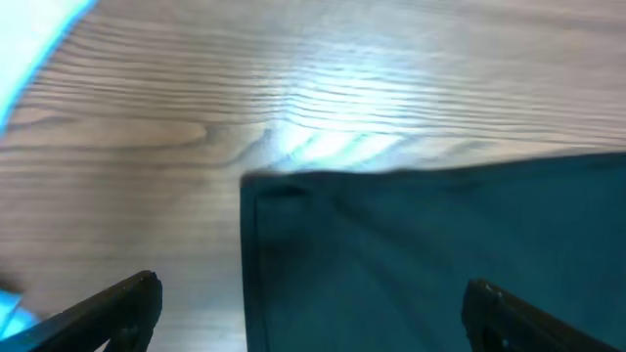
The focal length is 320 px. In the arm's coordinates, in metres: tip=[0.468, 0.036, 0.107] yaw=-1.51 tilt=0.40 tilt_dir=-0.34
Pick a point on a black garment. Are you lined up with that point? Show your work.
Black garment: at (368, 245)
Going straight down, the gripper lands at: (284, 212)
Offset right in the picture ≈ 0.058 m
Offset up in the picture ≈ -0.026 m
Picture right, in the arm's axes = (cos(yaw), sin(yaw)) = (cos(-1.51), sin(-1.51)) = (0.061, -0.998)
Picture up, in the arm's axes = (-sin(yaw), cos(yaw)) = (0.998, 0.061)
Move = offset right × picture right + offset up × picture up = 0.058 × (0.061, -0.998) + (-0.026) × (0.998, 0.061) = (-0.022, -0.059) m
New position = tip + move = (0.468, 0.036) + (-0.022, -0.059) = (0.446, -0.023) m
Length of the move = √((-0.022)² + (-0.059)²) = 0.063 m
Lined up (within 0.02 m)? 0.063 ≥ 0.02, so no
